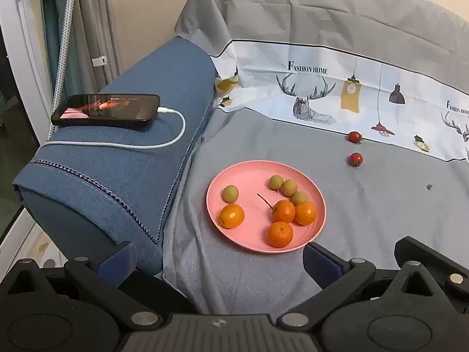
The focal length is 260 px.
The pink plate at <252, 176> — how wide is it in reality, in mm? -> Approximately 198 mm.
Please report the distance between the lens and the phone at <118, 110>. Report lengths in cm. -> Estimated at 33.3 cm.
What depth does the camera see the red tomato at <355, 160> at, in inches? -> Its depth is about 20.3 in.
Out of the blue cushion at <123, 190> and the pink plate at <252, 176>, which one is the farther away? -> The pink plate is further away.
